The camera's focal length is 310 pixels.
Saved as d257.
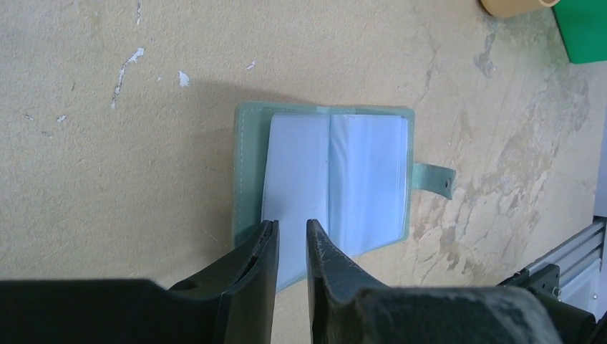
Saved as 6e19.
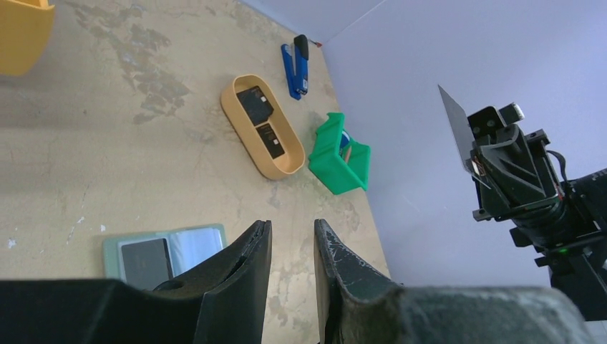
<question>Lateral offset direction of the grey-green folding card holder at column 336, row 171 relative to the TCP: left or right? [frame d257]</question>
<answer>Measured against the claw, the grey-green folding card holder at column 336, row 171 lies right.</answer>
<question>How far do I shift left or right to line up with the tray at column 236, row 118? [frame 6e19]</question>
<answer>The arm's lateral step to align the jaws with the tray at column 236, row 118 is 0.110m to the left.</answer>
